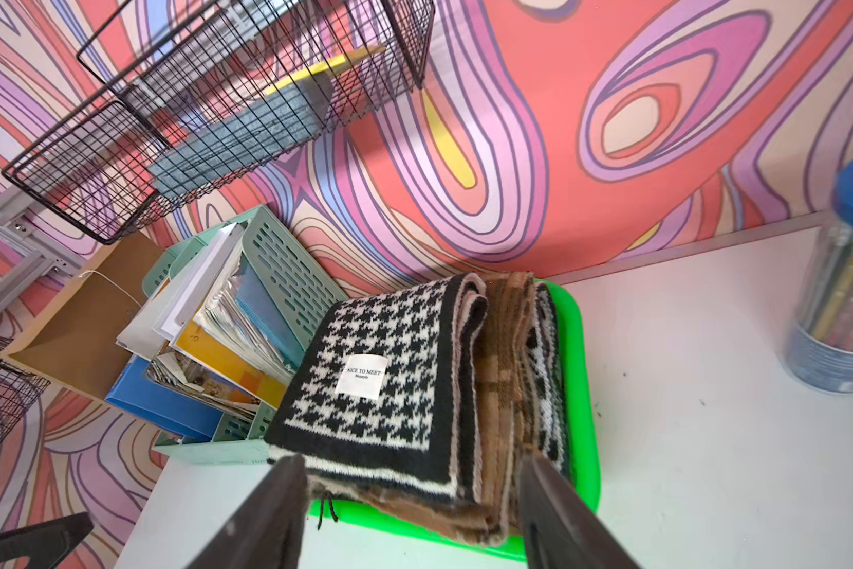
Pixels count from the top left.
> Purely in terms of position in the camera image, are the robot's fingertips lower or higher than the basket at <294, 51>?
Lower
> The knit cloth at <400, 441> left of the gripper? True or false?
True
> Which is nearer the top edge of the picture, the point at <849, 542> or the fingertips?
The fingertips
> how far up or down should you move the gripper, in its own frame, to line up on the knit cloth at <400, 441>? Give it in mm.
Down: 152 mm
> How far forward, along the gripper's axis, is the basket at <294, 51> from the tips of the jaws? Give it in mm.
About 364 mm
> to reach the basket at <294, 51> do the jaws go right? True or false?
False
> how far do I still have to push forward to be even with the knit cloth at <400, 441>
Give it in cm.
About 14.0 cm
